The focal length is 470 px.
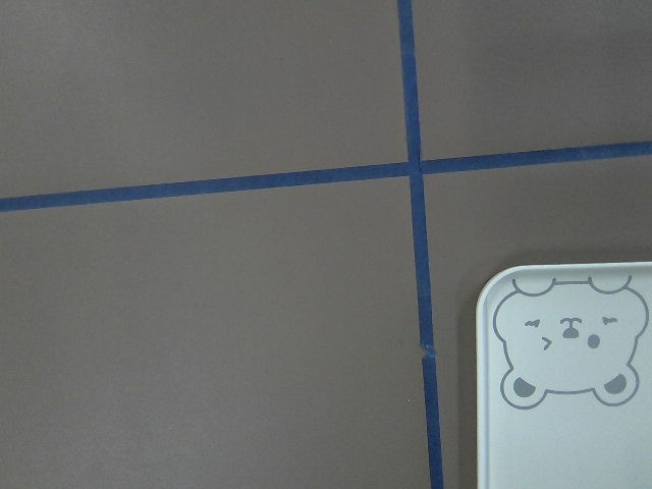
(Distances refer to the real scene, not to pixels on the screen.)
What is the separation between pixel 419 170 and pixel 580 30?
5.87 inches

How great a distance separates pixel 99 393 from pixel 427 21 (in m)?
0.370

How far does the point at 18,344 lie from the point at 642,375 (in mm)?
473

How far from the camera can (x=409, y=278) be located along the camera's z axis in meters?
0.352

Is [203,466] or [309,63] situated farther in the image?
[203,466]

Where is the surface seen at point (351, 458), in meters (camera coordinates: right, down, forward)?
(0.020, 0.163, 0.365)

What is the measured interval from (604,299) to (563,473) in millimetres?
136

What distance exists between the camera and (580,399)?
1.160 feet

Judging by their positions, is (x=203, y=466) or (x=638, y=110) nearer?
(x=638, y=110)

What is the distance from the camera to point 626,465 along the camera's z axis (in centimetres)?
35.5

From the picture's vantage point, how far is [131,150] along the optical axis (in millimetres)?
349

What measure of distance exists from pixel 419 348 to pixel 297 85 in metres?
0.214

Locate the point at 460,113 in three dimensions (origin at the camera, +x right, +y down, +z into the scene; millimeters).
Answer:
(97, -96, 341)

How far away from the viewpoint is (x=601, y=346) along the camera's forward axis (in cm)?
35.0

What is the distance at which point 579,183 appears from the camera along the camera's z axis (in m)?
0.343

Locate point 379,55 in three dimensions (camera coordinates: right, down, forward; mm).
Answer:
(38, -137, 339)

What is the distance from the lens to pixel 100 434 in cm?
36.9

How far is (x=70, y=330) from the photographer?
1.189 feet

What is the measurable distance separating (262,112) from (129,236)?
0.136 meters

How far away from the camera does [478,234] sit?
348mm
